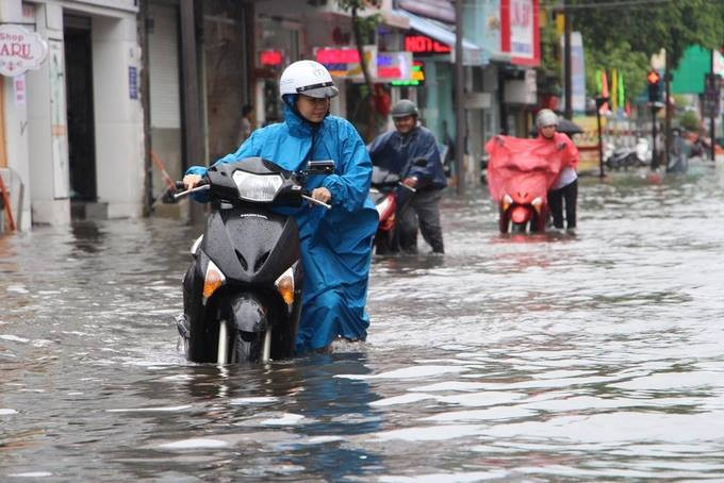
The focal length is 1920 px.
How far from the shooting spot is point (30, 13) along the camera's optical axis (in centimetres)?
2641

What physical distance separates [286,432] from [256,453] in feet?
1.65

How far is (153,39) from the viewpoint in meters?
31.6

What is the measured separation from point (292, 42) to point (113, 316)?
89.9 feet

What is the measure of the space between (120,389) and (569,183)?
15024mm

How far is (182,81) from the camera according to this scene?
107 feet

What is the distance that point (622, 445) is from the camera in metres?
6.48

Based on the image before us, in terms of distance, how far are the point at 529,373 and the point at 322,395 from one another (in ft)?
3.75

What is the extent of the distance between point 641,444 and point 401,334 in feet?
14.5

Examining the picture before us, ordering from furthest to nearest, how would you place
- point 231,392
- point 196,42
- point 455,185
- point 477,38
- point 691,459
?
point 477,38
point 455,185
point 196,42
point 231,392
point 691,459

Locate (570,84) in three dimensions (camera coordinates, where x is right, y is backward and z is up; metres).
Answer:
(6.02, -55.69, 4.54)

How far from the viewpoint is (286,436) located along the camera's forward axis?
22.4 feet

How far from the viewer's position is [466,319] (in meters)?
11.6

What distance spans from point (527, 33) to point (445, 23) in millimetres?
7624

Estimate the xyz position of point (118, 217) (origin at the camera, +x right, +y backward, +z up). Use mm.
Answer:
(-3739, -29578, 368)

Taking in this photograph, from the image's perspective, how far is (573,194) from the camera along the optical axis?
23047 mm

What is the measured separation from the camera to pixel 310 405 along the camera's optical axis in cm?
770

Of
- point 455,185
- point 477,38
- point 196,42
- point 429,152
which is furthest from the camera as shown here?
point 477,38

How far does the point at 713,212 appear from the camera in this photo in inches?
1046

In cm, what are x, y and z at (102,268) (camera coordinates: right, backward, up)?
(-227, -1683, -24)

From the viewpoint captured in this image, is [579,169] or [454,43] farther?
[579,169]

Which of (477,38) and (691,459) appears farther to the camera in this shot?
(477,38)

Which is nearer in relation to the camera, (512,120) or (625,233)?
(625,233)
